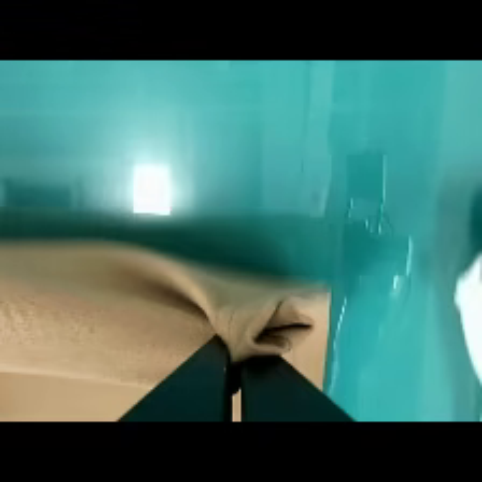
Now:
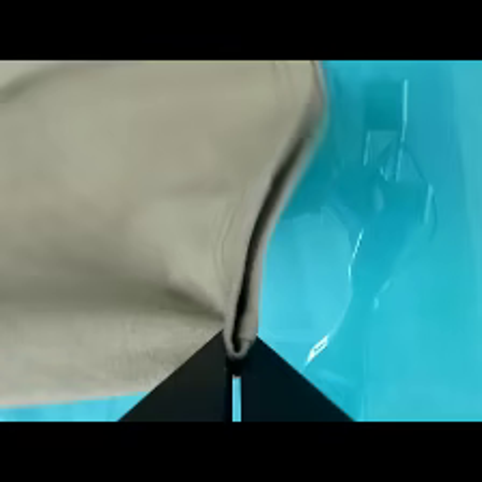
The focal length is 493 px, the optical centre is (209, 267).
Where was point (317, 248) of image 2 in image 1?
out of view
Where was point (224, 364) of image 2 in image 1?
on the gripper
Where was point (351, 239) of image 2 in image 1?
out of view
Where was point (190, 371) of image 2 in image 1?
on the gripper
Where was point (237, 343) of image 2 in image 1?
on the gripper
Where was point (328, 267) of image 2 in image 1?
out of view
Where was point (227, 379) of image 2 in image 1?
on the gripper
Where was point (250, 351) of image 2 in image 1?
on the gripper
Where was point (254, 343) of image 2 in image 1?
on the gripper
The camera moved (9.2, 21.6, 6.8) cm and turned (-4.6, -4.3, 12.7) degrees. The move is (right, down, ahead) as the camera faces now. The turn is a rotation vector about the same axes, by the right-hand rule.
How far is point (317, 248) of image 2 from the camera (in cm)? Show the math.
In image 1: out of view, so can't triangulate
Depth by eye ≈ 31.0 cm
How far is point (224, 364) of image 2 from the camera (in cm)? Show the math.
In image 1: it moves with the camera, so can't triangulate
Depth by eye ≈ 13.5 cm
